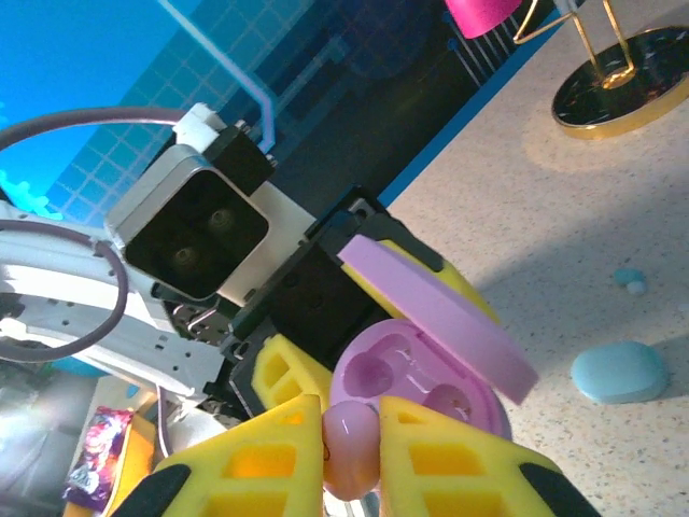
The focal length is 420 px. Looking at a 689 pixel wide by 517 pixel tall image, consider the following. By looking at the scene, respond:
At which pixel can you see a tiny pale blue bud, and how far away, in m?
(627, 280), 0.351 m

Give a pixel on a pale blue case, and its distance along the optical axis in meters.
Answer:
(616, 372), 0.302 meters

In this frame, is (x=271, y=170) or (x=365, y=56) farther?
(x=365, y=56)

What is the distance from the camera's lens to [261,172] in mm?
158

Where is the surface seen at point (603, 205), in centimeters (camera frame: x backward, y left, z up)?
(-42.5, -26.2, 5.9)

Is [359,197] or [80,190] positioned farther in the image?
[80,190]

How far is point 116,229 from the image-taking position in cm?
13.3

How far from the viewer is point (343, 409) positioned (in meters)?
0.086

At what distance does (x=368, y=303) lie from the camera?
186 mm

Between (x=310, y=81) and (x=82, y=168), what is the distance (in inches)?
14.81

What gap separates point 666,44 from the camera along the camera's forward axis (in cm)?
46.3

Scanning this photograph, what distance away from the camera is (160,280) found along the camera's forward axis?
0.461ft

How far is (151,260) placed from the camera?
135 mm

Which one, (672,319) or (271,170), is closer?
(271,170)

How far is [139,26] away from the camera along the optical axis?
58.0cm

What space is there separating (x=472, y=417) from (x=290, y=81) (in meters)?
0.664

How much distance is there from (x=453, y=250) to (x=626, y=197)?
19.6 centimetres

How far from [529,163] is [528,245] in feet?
0.453

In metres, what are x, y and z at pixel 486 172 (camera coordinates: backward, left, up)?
(-0.591, -0.197, 0.126)
